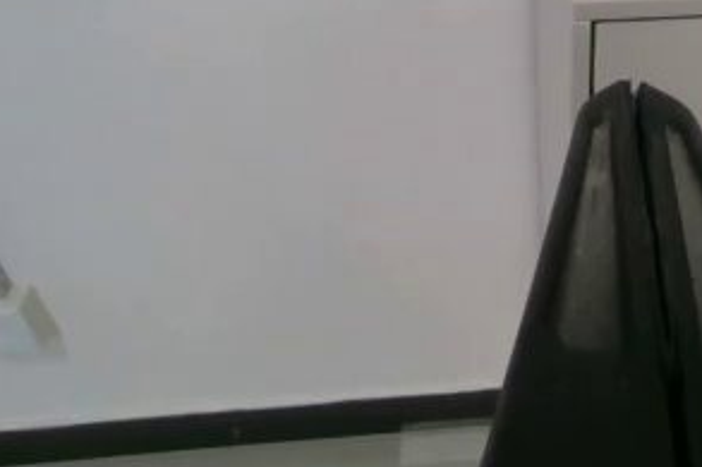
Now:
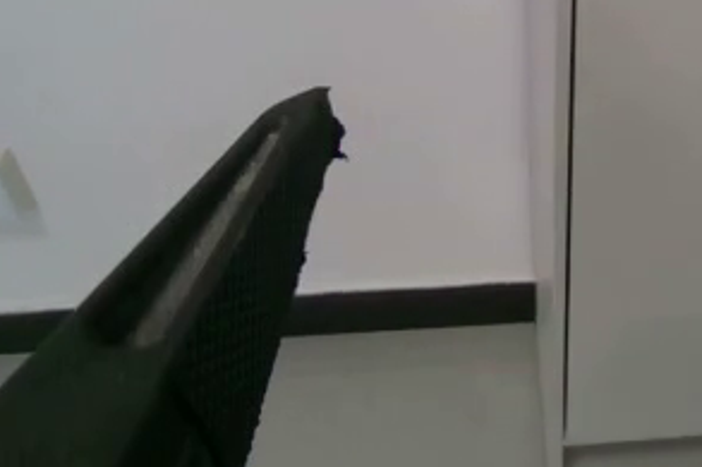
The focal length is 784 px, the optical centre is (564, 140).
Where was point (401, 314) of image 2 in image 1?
[413, 419]
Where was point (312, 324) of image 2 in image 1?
[327, 431]
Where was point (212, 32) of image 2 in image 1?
[228, 180]
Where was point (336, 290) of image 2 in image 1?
[350, 399]
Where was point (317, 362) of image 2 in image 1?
out of view
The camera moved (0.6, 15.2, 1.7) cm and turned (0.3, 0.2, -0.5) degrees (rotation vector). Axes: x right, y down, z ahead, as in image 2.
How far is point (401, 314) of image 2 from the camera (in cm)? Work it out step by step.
In image 1: (413, 419)
Lens distortion: small
Corrected for the turn = (413, 419) rotated by (-0.3, -0.2, 0.5) degrees = (407, 422)
Shift in y = 422 − 314 = 108 px
Pixels from centre = 422 − 140 = 282 px
Depth = (focal length × move down − pixels from centre × move ahead) ÷ shift = (784 × 15.2 − 282 × 1.7) ÷ 108 = (11916.8 − 479.4) ÷ 108 = 11437.4 ÷ 108 = 105.9 cm
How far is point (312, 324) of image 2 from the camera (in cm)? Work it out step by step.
In image 1: (327, 431)
Lens distortion: small
Corrected for the turn = (327, 431) rotated by (-0.3, -0.2, 0.5) degrees = (321, 434)
Shift in y = 434 − 324 = 110 px
Pixels from centre = 434 − 140 = 294 px
Depth = (focal length × move down − pixels from centre × move ahead) ÷ shift = (784 × 15.2 − 294 × 1.7) ÷ 110 = (11916.8 − 499.8) ÷ 110 = 11417 ÷ 110 = 103.8 cm
